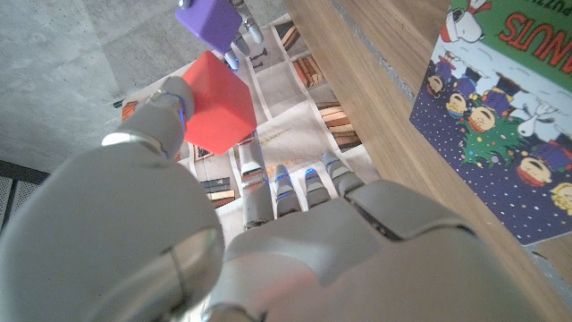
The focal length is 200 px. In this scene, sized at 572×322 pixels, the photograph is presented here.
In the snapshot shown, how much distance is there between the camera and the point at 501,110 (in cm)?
14.8

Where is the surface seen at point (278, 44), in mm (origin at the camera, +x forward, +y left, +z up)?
(828, 13, 461)

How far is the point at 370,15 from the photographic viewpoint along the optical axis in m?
0.336

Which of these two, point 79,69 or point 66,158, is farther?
point 66,158

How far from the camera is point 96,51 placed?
76.0 centimetres

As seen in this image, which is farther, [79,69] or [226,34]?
[79,69]

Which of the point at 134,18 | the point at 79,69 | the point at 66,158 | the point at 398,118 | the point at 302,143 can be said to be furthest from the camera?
the point at 66,158

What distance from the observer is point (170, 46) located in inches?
32.30

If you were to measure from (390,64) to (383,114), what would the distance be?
0.324 feet

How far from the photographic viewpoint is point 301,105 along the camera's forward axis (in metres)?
0.674

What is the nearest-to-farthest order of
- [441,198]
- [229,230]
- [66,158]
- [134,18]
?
[441,198] → [229,230] → [134,18] → [66,158]

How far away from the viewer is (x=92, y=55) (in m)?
0.768

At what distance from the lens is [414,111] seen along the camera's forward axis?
0.240 m

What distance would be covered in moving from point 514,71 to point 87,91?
49.65 inches

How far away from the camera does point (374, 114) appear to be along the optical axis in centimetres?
44.3

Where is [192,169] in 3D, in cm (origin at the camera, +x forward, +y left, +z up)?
(67.1, 29.8, -1.2)

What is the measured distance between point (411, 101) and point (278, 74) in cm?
54.6

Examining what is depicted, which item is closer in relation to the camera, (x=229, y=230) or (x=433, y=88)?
(x=433, y=88)

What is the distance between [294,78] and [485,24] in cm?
63.6

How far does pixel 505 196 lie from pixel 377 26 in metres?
0.285

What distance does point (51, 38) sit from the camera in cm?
69.4

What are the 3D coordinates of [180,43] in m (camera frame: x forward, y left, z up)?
(0.826, 0.419, 0.464)

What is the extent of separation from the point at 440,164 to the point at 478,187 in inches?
5.06
